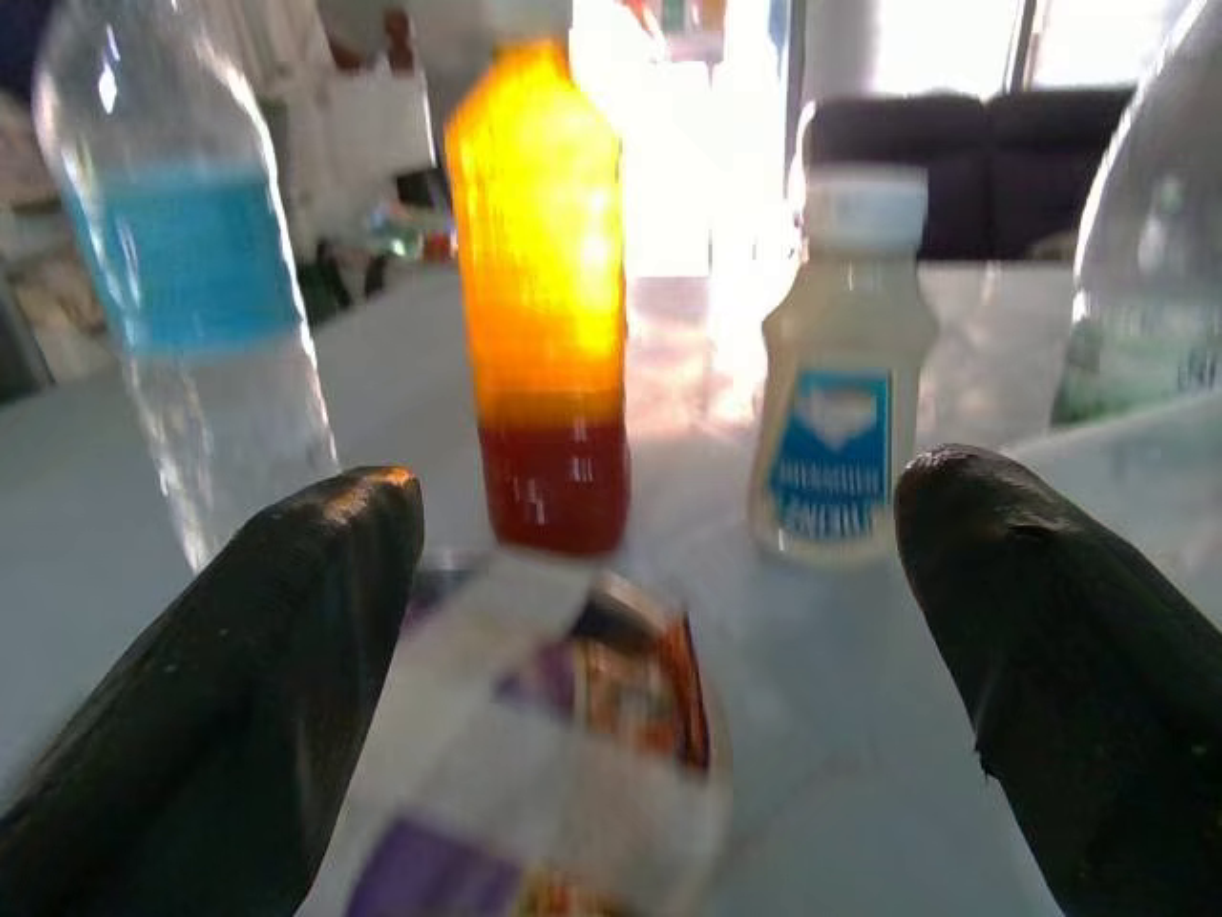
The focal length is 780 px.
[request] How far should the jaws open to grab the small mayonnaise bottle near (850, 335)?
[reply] 50 mm
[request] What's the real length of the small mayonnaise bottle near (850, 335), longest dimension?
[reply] 138 mm
